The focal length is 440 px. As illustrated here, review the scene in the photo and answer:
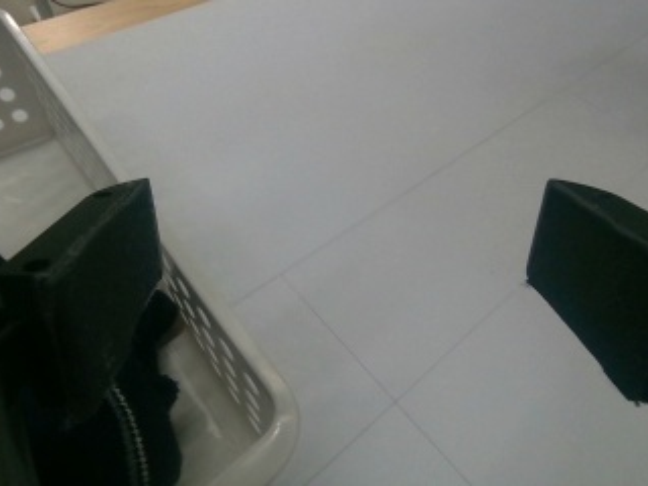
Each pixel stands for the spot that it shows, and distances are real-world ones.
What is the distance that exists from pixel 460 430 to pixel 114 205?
18.7cm

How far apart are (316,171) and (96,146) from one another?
0.15 m

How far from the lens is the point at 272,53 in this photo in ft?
1.26

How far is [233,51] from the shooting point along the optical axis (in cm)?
38.3

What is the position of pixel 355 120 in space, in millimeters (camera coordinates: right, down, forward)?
(24, -94, 337)

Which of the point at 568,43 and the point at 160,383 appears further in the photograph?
the point at 568,43

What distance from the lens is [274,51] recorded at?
38.7cm

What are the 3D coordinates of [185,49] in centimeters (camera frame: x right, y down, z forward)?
(-12.2, -17.0, 38.1)

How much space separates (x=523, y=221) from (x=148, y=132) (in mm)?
266

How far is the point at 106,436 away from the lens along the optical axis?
0.14 metres

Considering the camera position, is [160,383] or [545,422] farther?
[545,422]

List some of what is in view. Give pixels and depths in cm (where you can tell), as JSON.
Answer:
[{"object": "basket wall", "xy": [223, 355]}, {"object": "garment", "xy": [140, 426], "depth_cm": 14.6}]

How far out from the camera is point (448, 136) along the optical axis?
0.33m

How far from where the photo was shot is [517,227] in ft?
0.93

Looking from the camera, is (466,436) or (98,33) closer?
(466,436)

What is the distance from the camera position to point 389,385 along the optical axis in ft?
0.70

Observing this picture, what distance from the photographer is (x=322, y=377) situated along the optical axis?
215 mm

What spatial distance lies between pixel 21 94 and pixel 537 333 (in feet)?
1.12
